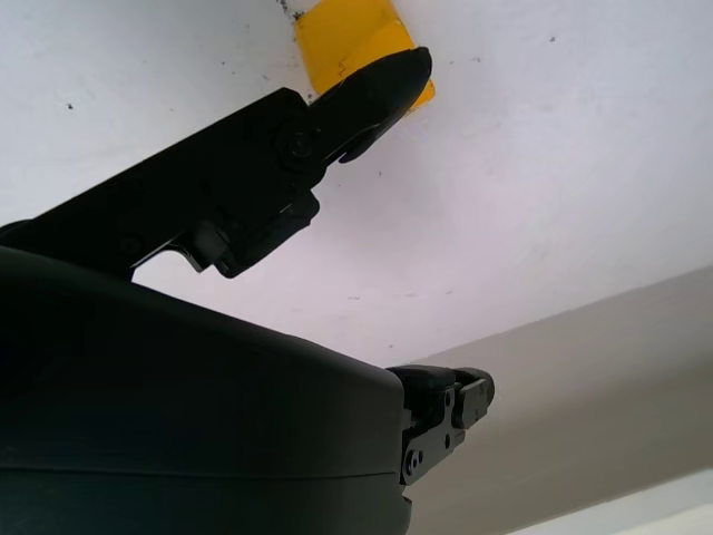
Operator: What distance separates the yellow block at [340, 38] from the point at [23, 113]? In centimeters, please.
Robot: 16.6 centimeters
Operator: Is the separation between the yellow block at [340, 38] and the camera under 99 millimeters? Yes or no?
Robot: no
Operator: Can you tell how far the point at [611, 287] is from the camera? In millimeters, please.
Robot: 639 millimeters
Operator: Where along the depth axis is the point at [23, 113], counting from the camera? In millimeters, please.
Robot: 220 millimeters
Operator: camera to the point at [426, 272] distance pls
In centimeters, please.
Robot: 46.4 centimeters
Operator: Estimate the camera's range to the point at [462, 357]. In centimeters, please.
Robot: 68.9 centimeters
